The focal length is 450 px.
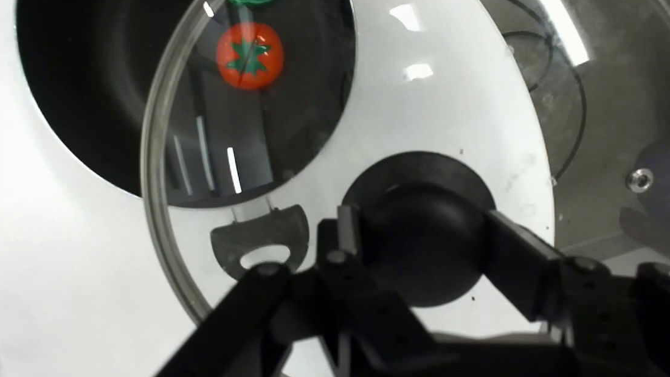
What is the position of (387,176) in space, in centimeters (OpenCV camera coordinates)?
(2.0, -0.5, 16.6)

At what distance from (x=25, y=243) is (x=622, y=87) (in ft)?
4.389

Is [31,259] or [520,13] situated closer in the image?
[31,259]

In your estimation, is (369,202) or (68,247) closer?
(369,202)

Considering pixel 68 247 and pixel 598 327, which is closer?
pixel 598 327

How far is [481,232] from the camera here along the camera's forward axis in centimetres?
15.5

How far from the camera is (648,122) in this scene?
120.3cm

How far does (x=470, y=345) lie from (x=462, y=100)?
0.368 metres

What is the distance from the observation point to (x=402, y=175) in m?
0.163

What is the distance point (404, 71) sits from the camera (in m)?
0.422

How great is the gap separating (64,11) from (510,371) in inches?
15.65

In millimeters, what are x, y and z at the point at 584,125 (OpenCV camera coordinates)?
(675, -171, 1207)

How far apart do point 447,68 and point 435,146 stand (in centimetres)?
7.5

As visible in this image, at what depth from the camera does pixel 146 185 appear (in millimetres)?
212

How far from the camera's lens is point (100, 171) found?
34.2cm

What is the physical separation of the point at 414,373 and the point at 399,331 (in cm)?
1.3

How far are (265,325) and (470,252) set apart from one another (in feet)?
0.262

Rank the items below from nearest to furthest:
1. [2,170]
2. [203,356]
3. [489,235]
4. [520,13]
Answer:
[203,356] → [489,235] → [2,170] → [520,13]

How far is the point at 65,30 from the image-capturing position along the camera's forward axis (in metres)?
0.352

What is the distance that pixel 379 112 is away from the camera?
43.4cm

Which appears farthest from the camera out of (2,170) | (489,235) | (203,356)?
(2,170)

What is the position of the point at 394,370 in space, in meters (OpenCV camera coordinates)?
(0.011, 0.033, 0.081)

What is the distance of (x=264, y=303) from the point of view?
0.344 ft
